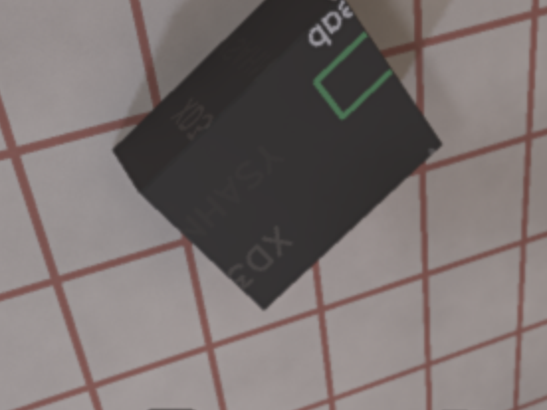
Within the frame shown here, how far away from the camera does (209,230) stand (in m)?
0.244

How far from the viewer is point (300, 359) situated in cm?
33.3

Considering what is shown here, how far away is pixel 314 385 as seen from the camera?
341 millimetres

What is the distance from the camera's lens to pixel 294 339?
0.327 meters

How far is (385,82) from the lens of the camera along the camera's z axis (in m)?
0.248

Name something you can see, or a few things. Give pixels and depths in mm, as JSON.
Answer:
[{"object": "box", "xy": [278, 141], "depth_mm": 242}]

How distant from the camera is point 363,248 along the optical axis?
12.69 inches
